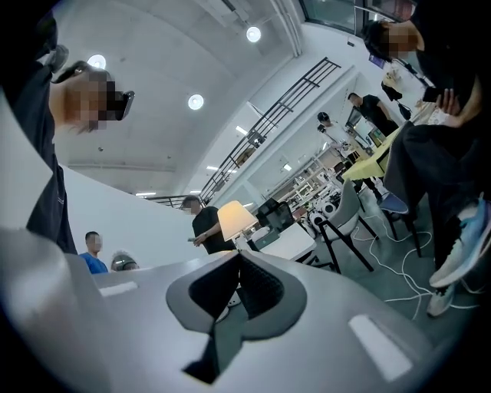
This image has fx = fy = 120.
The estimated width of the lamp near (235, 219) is 16 cm.
